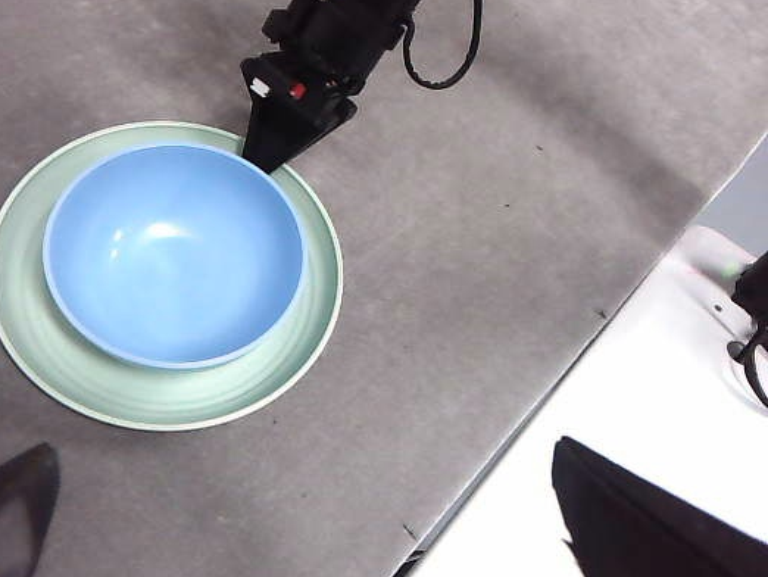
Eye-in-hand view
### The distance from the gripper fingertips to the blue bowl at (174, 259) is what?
31.3 cm

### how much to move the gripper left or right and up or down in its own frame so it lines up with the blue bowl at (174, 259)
8.5 cm left; 5.3 cm down

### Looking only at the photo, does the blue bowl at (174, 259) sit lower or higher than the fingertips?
Higher

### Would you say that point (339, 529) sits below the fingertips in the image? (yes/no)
Yes

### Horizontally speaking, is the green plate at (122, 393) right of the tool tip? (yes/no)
No

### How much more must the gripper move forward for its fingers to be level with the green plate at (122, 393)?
21.4 cm

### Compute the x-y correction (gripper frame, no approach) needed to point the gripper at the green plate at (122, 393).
10.1 cm left; 10.3 cm down

